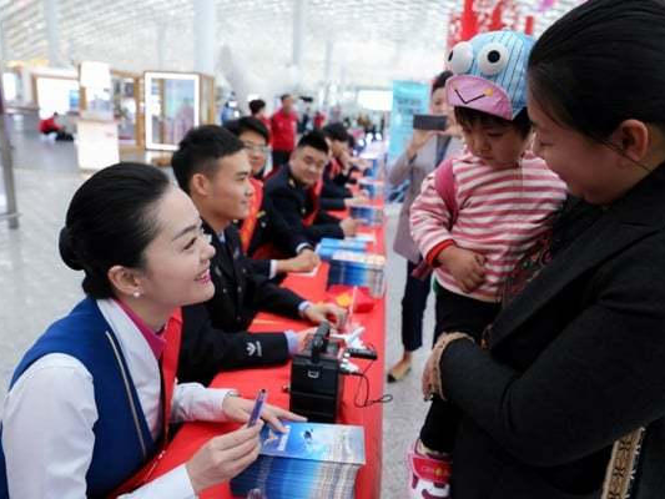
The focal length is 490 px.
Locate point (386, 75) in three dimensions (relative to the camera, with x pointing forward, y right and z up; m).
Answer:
(31.69, 3.46, 11.20)

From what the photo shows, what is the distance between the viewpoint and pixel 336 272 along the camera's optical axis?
7.19ft

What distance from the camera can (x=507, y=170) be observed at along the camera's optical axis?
42.4 inches

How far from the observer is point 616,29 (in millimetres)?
527

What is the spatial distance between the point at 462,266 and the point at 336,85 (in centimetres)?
2731

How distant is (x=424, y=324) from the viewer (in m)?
3.59

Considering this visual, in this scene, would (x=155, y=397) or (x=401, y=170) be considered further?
(x=401, y=170)

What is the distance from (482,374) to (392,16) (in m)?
21.7

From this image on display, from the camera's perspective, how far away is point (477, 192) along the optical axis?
3.59 feet

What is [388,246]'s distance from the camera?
555 cm

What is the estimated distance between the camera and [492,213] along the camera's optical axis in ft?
3.47

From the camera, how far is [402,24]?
21476 mm

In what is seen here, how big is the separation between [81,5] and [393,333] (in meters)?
23.8

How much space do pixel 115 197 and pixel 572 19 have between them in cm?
81

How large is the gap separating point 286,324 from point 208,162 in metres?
0.66

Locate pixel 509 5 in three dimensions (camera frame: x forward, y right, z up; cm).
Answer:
(488, 177, 244)

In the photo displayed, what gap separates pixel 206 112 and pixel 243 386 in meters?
8.17

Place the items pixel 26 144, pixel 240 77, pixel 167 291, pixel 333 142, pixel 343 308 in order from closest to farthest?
pixel 167 291 < pixel 343 308 < pixel 333 142 < pixel 240 77 < pixel 26 144

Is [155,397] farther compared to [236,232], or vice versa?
[236,232]

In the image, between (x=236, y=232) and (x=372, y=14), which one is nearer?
(x=236, y=232)

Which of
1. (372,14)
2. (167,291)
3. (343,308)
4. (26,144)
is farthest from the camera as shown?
(372,14)

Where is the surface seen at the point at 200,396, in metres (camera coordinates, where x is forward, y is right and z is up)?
(1.19, -0.31, -0.35)

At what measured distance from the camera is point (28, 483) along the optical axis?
31.6 inches
